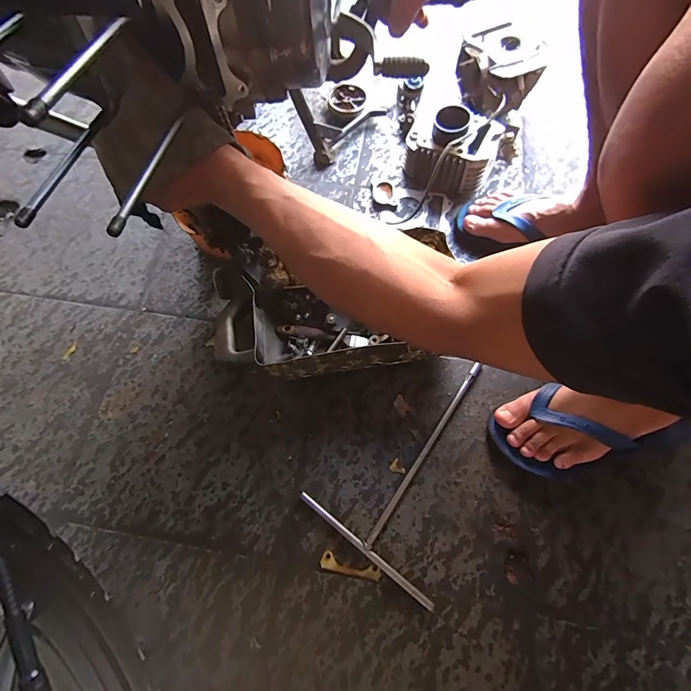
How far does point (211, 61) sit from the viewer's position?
281 mm

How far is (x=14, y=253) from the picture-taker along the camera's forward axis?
587 mm

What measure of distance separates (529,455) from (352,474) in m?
0.226

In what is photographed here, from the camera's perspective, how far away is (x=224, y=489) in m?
0.449

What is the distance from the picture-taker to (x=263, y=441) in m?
0.470

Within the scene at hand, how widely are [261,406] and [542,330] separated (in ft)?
1.272

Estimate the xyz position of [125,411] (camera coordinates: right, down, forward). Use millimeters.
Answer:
(-312, 94, 487)

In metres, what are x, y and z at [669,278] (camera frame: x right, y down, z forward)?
(0.130, -0.027, 0.138)

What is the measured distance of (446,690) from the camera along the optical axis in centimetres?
37.0

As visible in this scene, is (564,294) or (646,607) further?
(646,607)

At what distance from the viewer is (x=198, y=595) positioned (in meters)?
0.407

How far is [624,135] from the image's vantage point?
17.6 centimetres

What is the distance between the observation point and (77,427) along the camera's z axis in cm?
48.1

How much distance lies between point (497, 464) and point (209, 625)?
40.2 centimetres

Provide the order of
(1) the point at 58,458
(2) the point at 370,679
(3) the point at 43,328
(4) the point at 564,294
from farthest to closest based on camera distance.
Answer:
(3) the point at 43,328
(1) the point at 58,458
(2) the point at 370,679
(4) the point at 564,294

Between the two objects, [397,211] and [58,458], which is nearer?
[58,458]

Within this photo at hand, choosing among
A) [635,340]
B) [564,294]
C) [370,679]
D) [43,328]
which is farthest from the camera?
[43,328]

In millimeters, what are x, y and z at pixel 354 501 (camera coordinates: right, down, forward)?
(12, 200, 441)

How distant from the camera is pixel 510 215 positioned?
533 millimetres

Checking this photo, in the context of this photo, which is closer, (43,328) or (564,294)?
(564,294)

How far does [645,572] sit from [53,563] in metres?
0.646

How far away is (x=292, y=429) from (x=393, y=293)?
0.966 feet

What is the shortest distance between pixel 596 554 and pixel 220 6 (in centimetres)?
65.0
